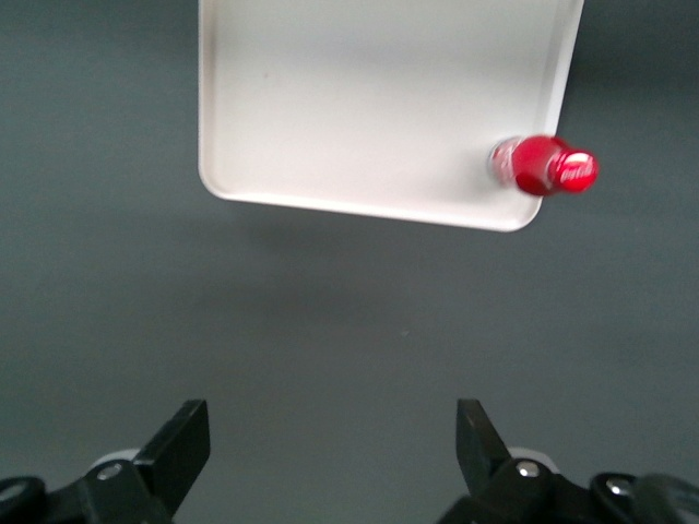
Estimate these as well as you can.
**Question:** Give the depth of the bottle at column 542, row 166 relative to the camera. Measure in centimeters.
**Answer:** Its depth is about 31.5cm.

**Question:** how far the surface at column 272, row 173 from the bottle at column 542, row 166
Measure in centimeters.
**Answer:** They're about 27.6cm apart.

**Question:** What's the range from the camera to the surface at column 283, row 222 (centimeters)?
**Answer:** Looks like 47.8cm.

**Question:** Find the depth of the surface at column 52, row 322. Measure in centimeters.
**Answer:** It's 53.5cm away.

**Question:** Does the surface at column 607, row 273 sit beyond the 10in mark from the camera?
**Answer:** yes

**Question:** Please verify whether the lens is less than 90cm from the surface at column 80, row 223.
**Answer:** yes

